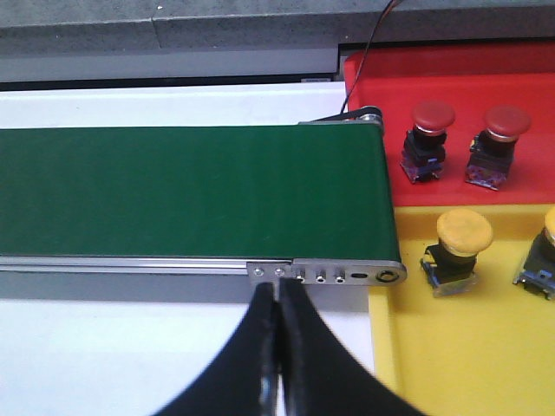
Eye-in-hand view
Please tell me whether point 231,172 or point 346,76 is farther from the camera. point 346,76
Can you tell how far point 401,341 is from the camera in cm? 33.1
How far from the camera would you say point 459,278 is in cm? 33.1
